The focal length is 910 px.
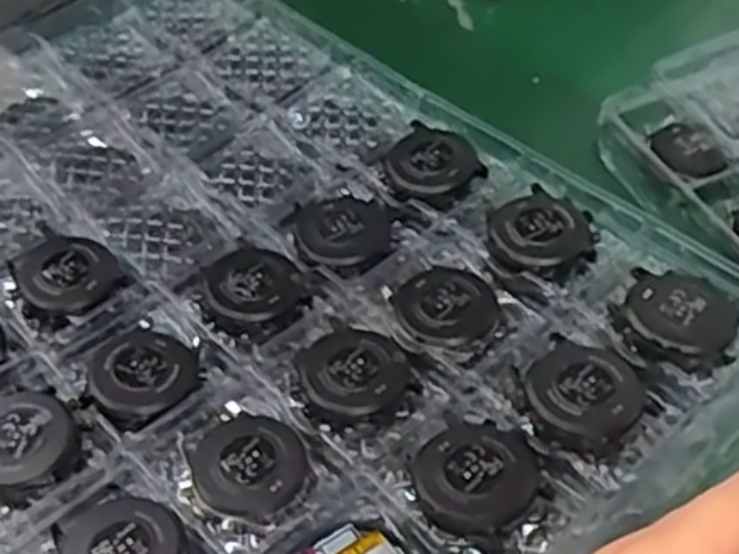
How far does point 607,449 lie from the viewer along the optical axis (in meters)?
0.35

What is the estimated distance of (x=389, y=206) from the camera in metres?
0.45

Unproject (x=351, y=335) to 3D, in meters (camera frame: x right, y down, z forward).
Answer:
(-0.008, 0.025, 0.380)

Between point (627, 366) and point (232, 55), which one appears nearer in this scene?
point (627, 366)

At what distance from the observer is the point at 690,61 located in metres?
0.54

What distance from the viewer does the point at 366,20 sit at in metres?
0.74

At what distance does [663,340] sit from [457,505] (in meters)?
0.12

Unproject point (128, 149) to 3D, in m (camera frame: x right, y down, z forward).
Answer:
(-0.130, -0.068, 0.488)

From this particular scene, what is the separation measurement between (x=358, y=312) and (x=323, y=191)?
83mm

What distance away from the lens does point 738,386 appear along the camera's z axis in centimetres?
36.7

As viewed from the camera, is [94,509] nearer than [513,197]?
Yes

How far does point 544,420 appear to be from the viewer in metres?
0.35

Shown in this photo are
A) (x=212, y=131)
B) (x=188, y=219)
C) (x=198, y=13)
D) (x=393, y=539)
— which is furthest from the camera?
(x=198, y=13)

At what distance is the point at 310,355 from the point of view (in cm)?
37.6

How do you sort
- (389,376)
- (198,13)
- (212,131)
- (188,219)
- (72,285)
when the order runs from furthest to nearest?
(198,13)
(212,131)
(188,219)
(72,285)
(389,376)

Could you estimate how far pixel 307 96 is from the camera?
0.51 meters

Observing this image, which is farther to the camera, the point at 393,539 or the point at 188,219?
the point at 188,219

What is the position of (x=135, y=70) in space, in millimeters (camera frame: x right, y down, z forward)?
(-137, -120, 534)

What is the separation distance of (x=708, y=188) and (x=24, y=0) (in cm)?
47.3

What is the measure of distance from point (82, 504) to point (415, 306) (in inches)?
6.19

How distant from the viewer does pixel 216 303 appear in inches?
15.75

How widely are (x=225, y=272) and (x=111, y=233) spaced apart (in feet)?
0.24

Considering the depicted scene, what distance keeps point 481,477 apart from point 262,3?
1.146 ft
